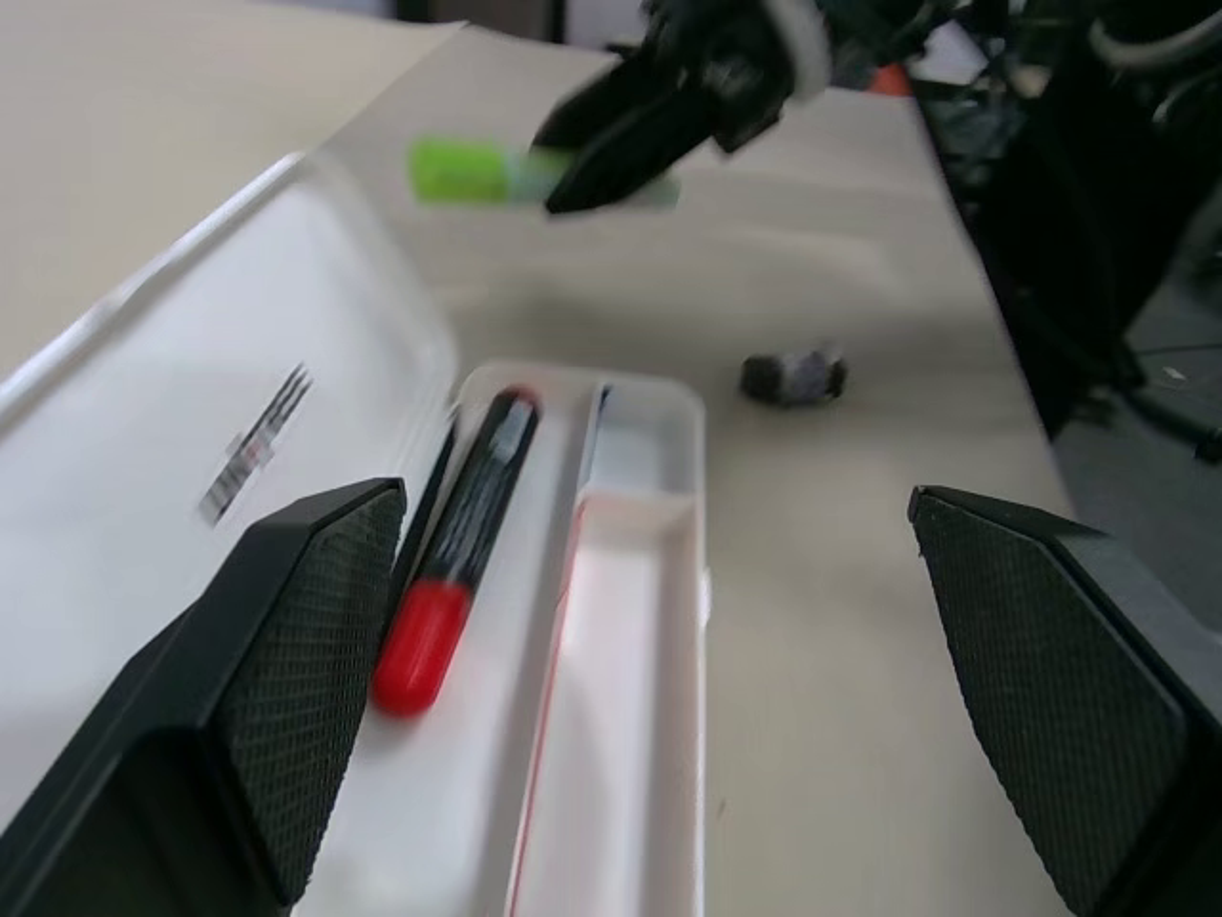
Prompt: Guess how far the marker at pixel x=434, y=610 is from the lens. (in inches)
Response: 7.7 inches

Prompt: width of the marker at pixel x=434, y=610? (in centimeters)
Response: 1.6 centimeters

